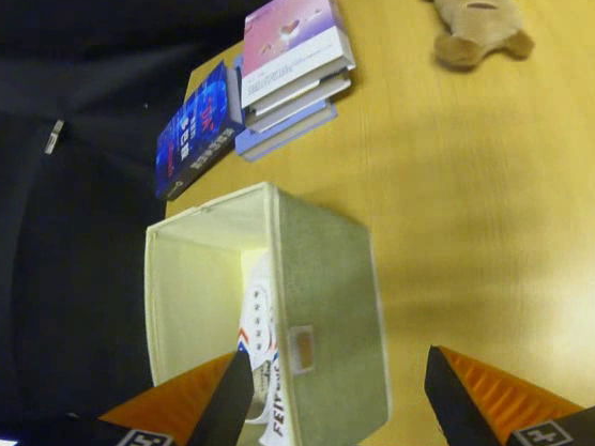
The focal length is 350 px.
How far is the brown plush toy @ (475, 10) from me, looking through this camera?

That's 289 mm.

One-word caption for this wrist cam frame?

Tabletop

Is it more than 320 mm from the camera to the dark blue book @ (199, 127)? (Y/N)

Y

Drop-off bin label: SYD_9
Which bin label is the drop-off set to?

The drop-off bin label is SYD_9.

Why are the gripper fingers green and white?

They're orange and black.

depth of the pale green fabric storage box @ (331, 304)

The pale green fabric storage box @ (331, 304) sits about 290 mm away.

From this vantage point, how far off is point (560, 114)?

273 mm.

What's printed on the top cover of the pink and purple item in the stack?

It has heart-like shapes on a pink and purple background.

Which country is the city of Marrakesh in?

Marrakesh is in Morocco.

